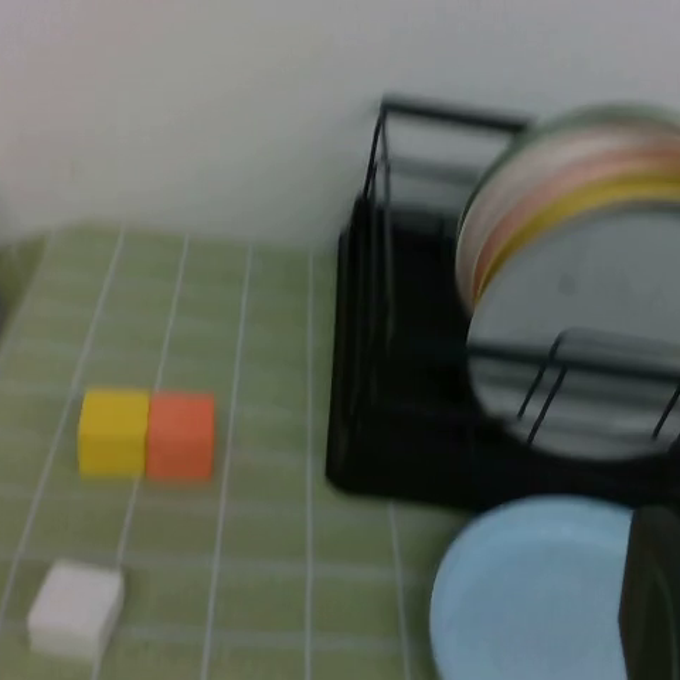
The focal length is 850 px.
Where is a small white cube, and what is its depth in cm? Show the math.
Location: (75, 609)
Edge pixels: (35, 598), (117, 622)
Span in pixels = √((117 - 35)² + (622 - 598)²) = 85 px
Actual span ≈ 4.0 cm
Distance from the camera = focal length × actual span / span in pixels = 850 × 4.0 / 85 = 40.0 cm
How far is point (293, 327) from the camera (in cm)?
65.4
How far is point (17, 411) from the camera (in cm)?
53.8
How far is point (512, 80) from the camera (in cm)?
65.2
